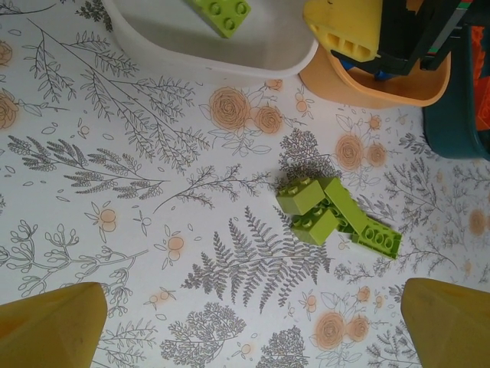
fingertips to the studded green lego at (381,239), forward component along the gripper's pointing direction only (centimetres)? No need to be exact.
20 centimetres.
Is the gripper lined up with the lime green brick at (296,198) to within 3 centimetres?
No.
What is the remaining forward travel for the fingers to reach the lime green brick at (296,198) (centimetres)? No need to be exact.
16 centimetres.
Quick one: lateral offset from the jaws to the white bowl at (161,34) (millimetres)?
Left: 75 millimetres.
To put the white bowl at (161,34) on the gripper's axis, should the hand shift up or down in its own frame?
Up.
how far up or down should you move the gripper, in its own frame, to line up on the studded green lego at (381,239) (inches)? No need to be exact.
Down: 5 inches.
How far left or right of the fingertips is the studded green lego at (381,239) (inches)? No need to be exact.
Right: 6 inches.
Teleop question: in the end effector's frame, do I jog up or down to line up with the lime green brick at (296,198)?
Down.
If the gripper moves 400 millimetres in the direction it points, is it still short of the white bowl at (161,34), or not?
No.
